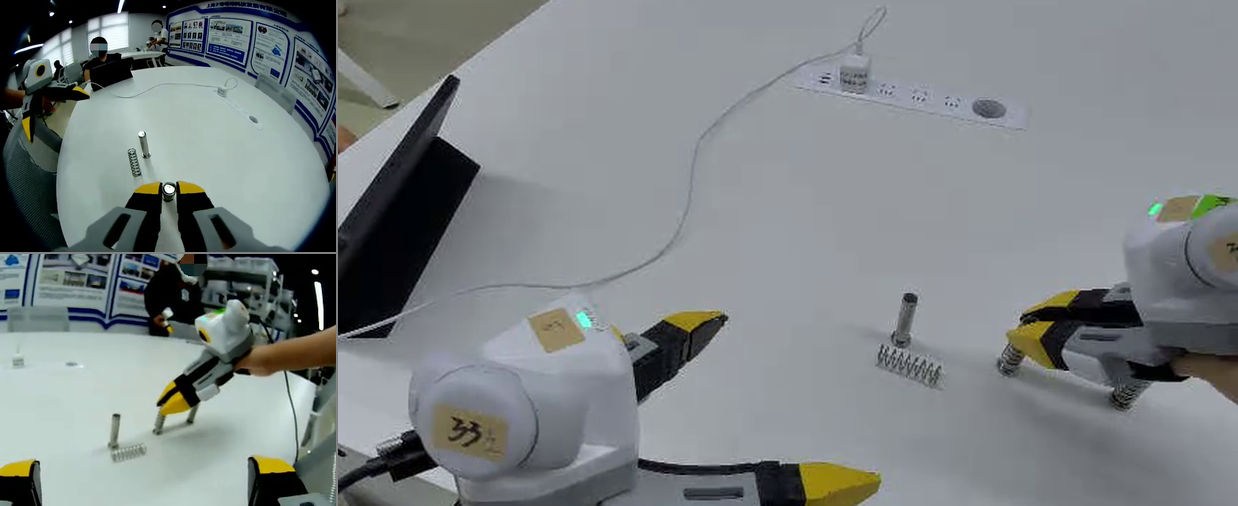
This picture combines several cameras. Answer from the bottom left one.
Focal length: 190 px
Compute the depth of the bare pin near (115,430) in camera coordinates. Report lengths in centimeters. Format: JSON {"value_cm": 24.8}
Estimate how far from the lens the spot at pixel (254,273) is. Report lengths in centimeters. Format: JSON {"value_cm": 201.5}
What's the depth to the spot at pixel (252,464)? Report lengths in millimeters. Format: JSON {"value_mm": 100}
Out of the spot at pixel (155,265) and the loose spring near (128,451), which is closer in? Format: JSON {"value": "loose spring near (128,451)"}
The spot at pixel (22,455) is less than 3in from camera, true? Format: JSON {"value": false}
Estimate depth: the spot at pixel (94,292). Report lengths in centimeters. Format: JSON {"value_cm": 198.6}
